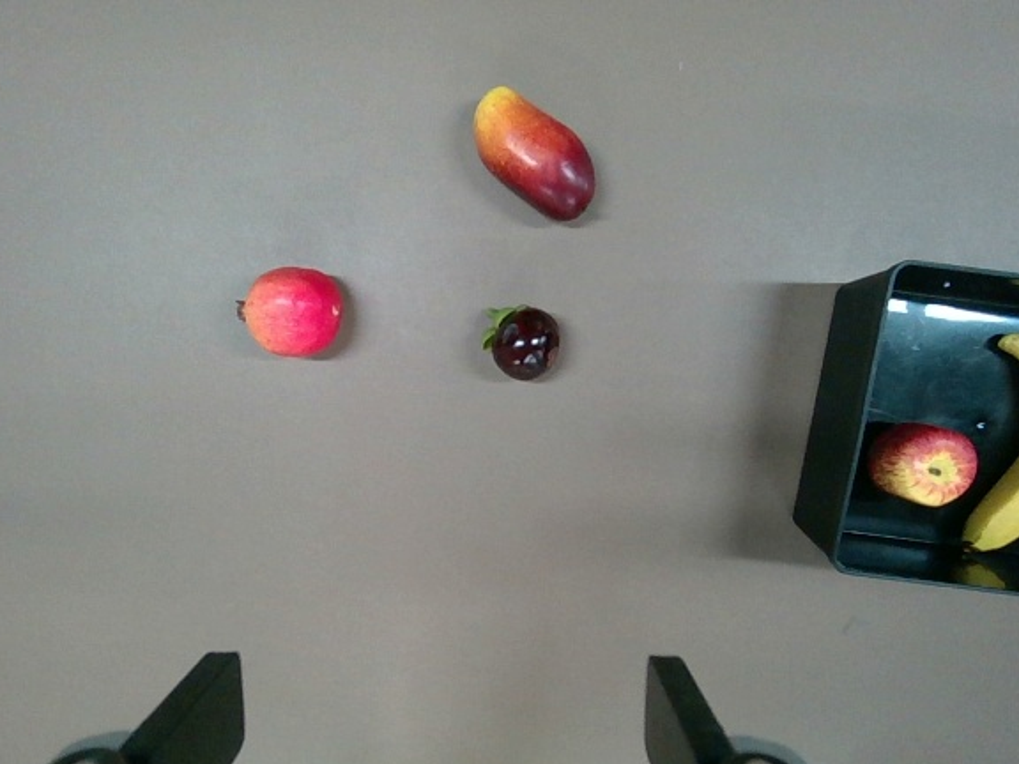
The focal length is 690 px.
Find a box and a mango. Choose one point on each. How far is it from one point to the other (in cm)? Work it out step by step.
Box: at (911, 354), depth ≈ 60.4 cm
Mango: at (526, 149), depth ≈ 53.6 cm
Offset across the image ≈ 37.9 cm
Depth offset = 60.4 − 53.6 = 6.8 cm
Distance = √(offset across the image² + depth offset²) = √(37.9² + 6.8²) = 38.5 cm
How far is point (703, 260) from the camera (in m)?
0.599
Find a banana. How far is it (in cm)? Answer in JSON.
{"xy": [1014, 504], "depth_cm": 57.9}
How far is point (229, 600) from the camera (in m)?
0.662
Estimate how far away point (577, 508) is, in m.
0.635
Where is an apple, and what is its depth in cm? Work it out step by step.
Pixel: (924, 464)
Edges: (913, 500), (931, 425)
Span in the image = √((931 − 913)² + (500 − 425)²) = 77 px
Real span ≈ 6.4 cm
Distance = focal length × real span / span in the image = 690 × 6.4 / 77 = 57.4 cm
